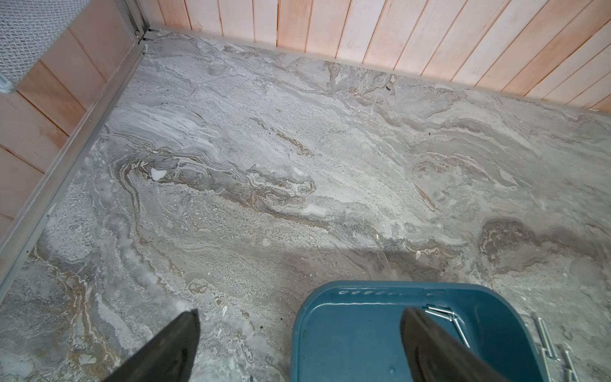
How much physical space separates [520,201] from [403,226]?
0.23 meters

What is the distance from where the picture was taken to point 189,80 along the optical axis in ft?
1.26

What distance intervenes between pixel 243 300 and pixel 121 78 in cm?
41.0

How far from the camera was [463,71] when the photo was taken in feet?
1.54

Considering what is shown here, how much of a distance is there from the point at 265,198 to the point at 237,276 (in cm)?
10.2

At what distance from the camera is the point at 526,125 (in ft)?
1.47

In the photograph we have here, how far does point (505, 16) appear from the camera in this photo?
1.290ft

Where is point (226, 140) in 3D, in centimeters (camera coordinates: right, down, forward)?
(-11.7, -7.9, 33.8)

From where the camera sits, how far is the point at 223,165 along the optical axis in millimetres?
319

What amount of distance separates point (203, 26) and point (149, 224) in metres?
0.42

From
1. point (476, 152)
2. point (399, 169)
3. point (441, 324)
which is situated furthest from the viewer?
point (476, 152)

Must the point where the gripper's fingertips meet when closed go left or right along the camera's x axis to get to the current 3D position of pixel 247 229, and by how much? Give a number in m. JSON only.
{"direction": "left", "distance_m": 0.071}

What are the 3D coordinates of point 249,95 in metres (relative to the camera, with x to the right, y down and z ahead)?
(-0.092, -0.165, 0.384)

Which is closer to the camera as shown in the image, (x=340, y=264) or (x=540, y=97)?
(x=340, y=264)

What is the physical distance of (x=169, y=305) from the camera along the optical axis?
238mm

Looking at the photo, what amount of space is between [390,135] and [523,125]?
31.0cm

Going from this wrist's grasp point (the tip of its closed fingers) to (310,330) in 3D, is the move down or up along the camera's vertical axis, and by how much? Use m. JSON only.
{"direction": "down", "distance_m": 0.093}

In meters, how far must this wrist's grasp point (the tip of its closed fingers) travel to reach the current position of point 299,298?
0.17

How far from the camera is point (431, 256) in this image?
0.983ft

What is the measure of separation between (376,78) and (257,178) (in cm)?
33.1

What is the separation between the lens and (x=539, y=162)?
40.3cm

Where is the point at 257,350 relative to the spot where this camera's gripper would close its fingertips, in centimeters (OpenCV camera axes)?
(-4.7, 10.6, 13.6)

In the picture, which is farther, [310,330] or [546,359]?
[546,359]

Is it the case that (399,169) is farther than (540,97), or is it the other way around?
(540,97)

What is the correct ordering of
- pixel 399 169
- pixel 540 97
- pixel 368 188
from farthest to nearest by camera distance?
pixel 540 97 → pixel 399 169 → pixel 368 188

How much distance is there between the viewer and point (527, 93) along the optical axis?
49.1 centimetres

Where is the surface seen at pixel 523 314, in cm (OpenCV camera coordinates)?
(29.6, 14.8, 28.4)
